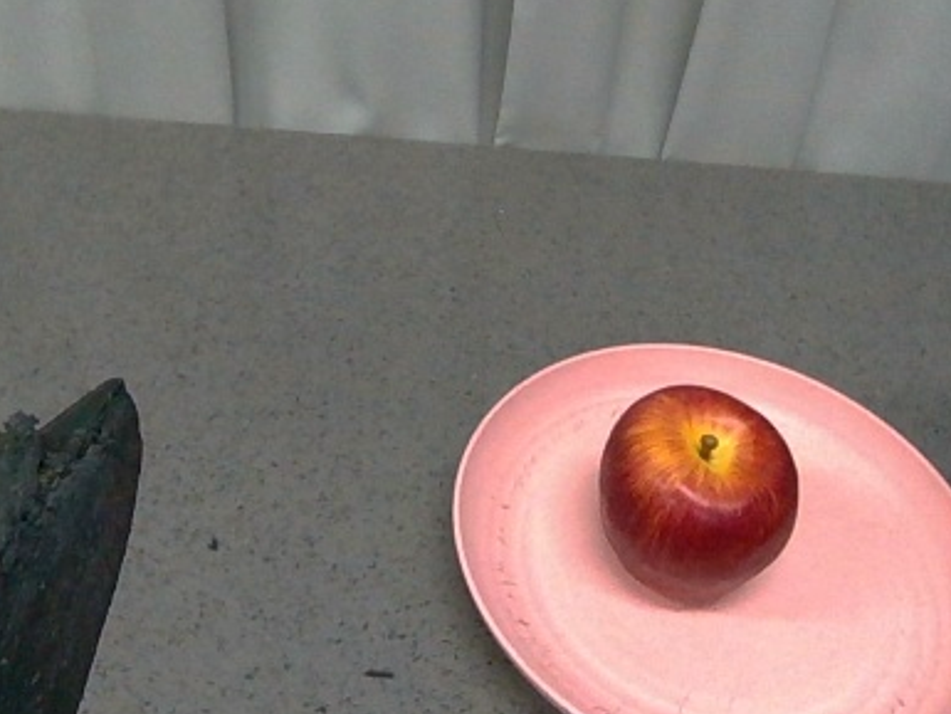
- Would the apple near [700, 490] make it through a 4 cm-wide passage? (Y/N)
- N
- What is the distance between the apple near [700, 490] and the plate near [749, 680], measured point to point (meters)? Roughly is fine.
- 0.08 m
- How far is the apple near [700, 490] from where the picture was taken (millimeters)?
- 379 mm
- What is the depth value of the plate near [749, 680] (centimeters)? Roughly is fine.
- 38 cm
